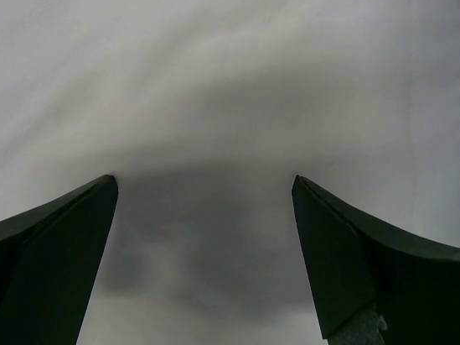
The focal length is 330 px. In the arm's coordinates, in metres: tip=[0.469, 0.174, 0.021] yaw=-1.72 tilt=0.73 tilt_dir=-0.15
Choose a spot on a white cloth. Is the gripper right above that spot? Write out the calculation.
White cloth: at (207, 71)
Going straight down, the gripper lands at: (204, 181)
Gap right in the picture ≈ 0.001 m
Gap up in the picture ≈ 0.051 m
Picture right, in the arm's axes = (cos(yaw), sin(yaw)) = (cos(-1.72), sin(-1.72)) = (-0.149, -0.989)
Picture up, in the arm's axes = (-sin(yaw), cos(yaw)) = (0.989, -0.149)
Move = gap right * picture right + gap up * picture up = 0.001 * (-0.149, -0.989) + 0.051 * (0.989, -0.149) = (0.050, -0.009) m
Target = tip + move = (0.469, 0.174) + (0.050, -0.009) = (0.519, 0.165) m
Length of the move = sqrt(0.050^2 + (-0.009)^2) = 0.051 m
Lined up (within 0.02 m)? 0.051 >= 0.02, so no
